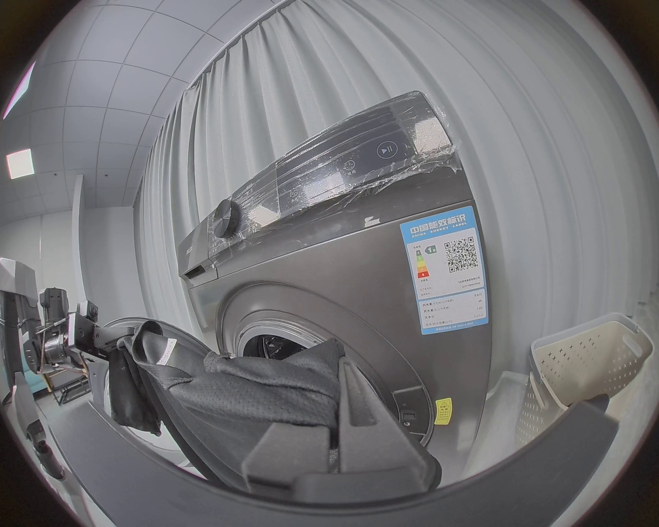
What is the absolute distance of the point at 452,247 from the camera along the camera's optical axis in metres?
0.14

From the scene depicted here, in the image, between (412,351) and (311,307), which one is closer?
(412,351)

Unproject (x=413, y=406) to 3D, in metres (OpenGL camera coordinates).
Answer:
(0.111, -0.190, -0.182)

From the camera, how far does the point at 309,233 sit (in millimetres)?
195

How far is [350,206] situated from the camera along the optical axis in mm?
168

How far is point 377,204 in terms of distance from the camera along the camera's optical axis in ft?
0.52

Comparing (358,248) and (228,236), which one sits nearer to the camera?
(358,248)

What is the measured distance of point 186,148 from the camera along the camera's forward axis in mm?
1081

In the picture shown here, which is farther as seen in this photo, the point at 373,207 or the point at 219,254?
the point at 219,254

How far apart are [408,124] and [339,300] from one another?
19.3cm

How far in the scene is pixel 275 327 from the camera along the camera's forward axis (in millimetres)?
258

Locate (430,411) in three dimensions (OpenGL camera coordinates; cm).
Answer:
(12.9, -19.0, -16.7)

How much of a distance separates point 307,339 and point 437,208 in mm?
218

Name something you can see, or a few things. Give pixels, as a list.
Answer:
- basket [589, 356]

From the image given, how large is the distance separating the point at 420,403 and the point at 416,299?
150 millimetres

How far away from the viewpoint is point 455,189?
0.13 meters

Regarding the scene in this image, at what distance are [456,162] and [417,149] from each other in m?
0.04

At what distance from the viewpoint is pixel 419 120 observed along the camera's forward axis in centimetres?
12.5
